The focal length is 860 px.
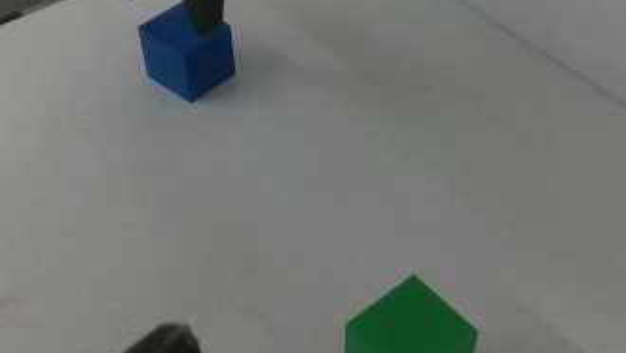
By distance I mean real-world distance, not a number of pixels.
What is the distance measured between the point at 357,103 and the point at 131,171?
18.6 cm

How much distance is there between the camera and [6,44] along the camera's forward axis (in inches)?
29.60

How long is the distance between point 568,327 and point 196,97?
0.343 m

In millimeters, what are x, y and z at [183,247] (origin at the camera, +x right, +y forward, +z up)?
(-88, 602, -48)

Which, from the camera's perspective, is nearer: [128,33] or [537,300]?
[537,300]

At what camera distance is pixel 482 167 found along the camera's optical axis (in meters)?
0.656

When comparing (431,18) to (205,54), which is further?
(431,18)

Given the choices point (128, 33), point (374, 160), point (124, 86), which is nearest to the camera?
point (374, 160)

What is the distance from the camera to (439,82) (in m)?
0.728

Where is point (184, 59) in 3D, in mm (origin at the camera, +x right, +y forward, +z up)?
(-97, 668, 89)

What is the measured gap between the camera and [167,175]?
64.8cm

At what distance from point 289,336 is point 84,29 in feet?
1.196

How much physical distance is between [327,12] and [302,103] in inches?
5.11

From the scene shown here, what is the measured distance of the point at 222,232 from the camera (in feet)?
2.007

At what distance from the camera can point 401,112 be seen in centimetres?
70.0

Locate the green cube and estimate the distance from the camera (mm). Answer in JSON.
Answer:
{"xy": [410, 334], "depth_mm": 425}

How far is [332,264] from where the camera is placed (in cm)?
59.1

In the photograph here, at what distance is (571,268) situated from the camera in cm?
58.8
